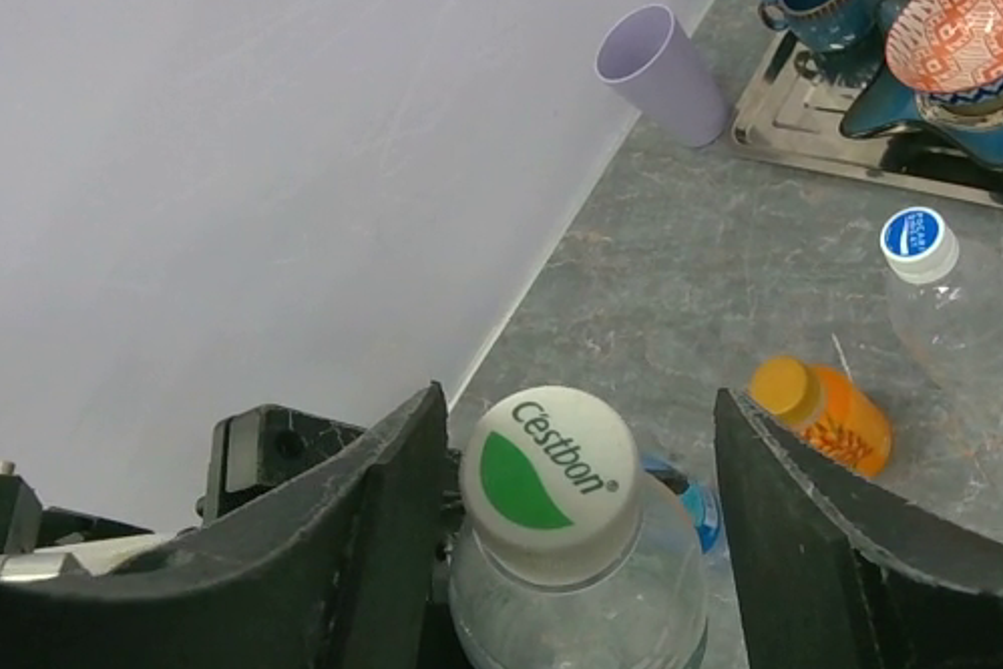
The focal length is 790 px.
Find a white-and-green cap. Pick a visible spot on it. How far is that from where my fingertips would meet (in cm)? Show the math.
Where the fingertips would meet: at (581, 406), depth ≈ 14.9 cm
White-and-green cap: at (551, 477), depth ≈ 14.2 cm
Ahead = object depth − fingertip depth = 14.2 − 14.9 = -0.7 cm
Right of the fingertips ≈ -0.5 cm
Down from the fingertips ≈ 1.2 cm
Straight-line distance = √(ahead² + right² + down²) = √((-0.7)² + (-0.5)² + 1.2²) = 1.5 cm
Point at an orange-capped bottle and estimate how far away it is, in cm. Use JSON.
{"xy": [817, 400], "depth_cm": 47.1}
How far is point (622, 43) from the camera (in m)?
0.74
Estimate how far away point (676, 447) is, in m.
0.64
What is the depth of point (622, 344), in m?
0.73
